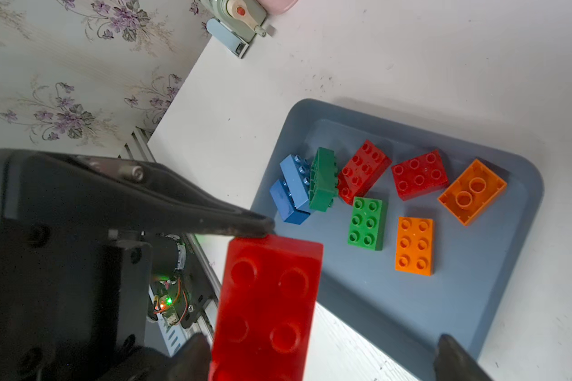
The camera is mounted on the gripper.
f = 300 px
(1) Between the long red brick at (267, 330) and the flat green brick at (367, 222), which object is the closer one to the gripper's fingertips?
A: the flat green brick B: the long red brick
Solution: B: the long red brick
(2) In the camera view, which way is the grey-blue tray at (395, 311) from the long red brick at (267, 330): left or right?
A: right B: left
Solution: A: right
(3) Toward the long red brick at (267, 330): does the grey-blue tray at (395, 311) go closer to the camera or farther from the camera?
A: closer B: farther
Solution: A: closer
